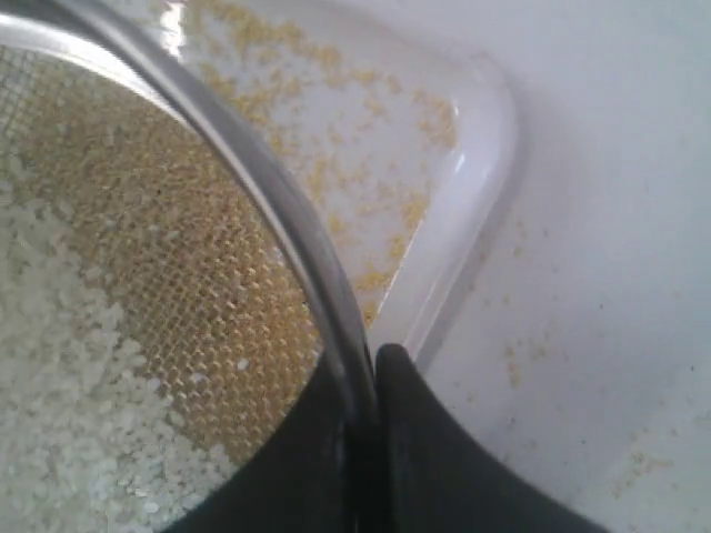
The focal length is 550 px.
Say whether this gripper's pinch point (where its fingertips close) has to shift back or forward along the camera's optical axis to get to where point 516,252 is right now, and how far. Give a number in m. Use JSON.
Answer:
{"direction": "forward", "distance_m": 0.051}

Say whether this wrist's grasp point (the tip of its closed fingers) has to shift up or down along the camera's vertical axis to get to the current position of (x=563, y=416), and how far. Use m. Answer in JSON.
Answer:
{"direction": "down", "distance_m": 0.023}

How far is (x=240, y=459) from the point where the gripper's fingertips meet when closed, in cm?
7.4

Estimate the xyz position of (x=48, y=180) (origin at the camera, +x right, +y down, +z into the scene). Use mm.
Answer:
(-95, -20, 171)

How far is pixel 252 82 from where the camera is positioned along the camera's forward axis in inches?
6.71

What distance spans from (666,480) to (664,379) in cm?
3.6

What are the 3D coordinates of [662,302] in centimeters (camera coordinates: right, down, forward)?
(9.4, 1.8, 16.9)

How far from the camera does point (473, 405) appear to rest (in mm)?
184

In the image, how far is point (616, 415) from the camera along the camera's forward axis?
7.01 inches

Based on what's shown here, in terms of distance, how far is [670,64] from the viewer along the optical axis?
0.509 feet

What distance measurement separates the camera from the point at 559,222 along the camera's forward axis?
168 millimetres

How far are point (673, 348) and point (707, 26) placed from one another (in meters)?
0.094

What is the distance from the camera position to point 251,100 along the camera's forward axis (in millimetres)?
171

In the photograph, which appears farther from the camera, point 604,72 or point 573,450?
point 573,450

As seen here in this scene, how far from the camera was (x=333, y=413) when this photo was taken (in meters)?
0.088

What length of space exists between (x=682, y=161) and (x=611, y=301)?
0.150 feet

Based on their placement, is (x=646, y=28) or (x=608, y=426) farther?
(x=608, y=426)

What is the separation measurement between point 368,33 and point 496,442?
138 millimetres

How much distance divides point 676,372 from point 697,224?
0.154 ft

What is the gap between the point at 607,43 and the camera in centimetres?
15.6

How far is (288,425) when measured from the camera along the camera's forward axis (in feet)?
0.281

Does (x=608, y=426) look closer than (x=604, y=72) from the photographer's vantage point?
No

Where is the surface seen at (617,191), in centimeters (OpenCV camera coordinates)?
(7.8, -1.6, 16.4)

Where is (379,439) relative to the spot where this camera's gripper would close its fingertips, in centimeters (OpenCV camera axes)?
(0.3, -0.1, -2.7)

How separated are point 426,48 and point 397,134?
0.085 feet
